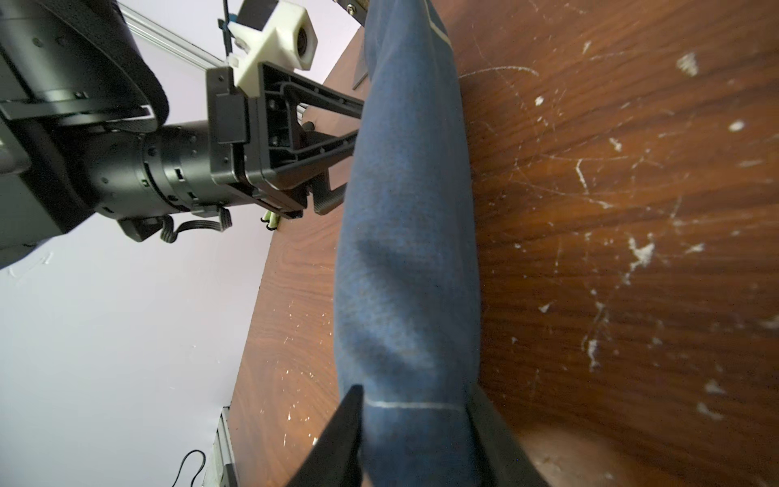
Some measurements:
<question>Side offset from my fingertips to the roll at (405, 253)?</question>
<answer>right by 4 mm</answer>
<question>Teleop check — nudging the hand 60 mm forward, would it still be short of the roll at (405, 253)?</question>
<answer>no</answer>
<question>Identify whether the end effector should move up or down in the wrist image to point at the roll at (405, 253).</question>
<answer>up</answer>
